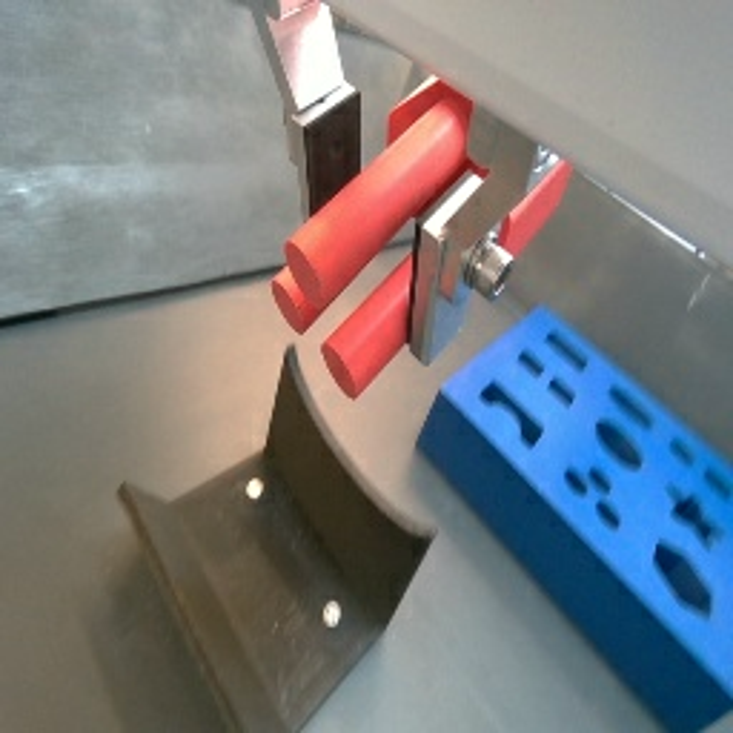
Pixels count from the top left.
the depth at the spot at pixel (342, 582) (cm)? A rough figure will do. Return JSON.

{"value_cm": 27}

how about the spot at pixel (419, 373), is it farther than 24cm from the camera
Return JSON.

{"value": true}

Ranking the spot at pixel (324, 170) and the spot at pixel (465, 622) by distance from the camera, which comes out farther? Return JSON.

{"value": "spot at pixel (465, 622)"}

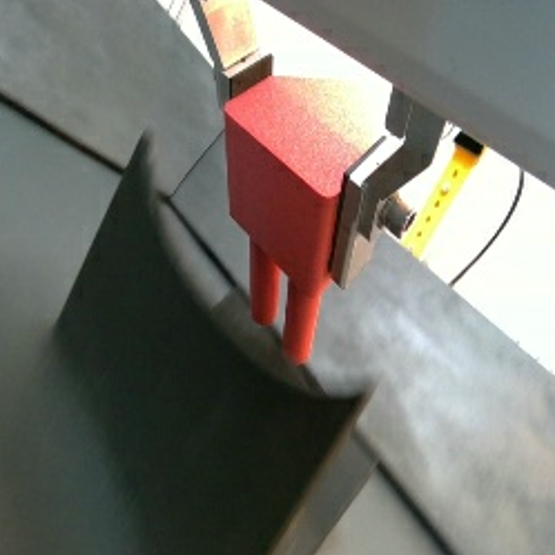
the depth at the spot at pixel (186, 203) (cm)? A rough figure will do. Return JSON.

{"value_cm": 47}

how about the spot at pixel (310, 159), is it farther than 5cm from the camera
Return JSON.

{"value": true}

Ranking the spot at pixel (166, 177) and the spot at pixel (161, 395) by distance from the camera, which comes out farther? Return JSON.

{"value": "spot at pixel (166, 177)"}

